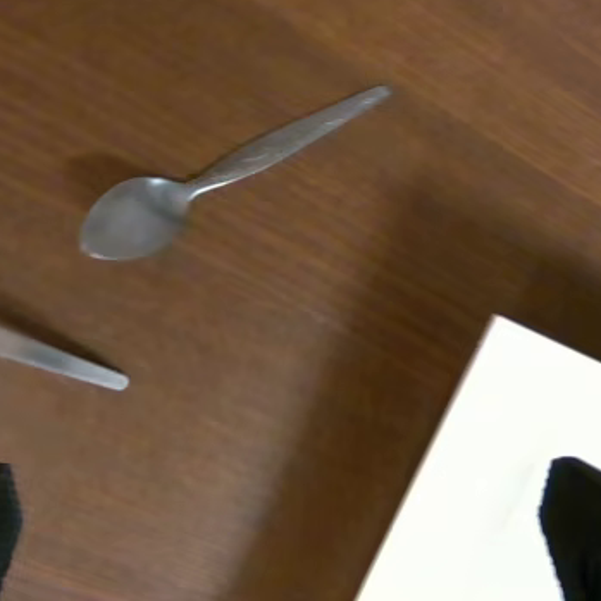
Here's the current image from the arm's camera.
Query: Ignoring left-right and up-down, how far ahead of the fingers along the approach axis is the spoon located at (135, 223)?
Result: 13.9 cm
Query: In the photo, does the spoon located at (135, 223) appear to the left of the hand? Yes or no?
Result: Yes
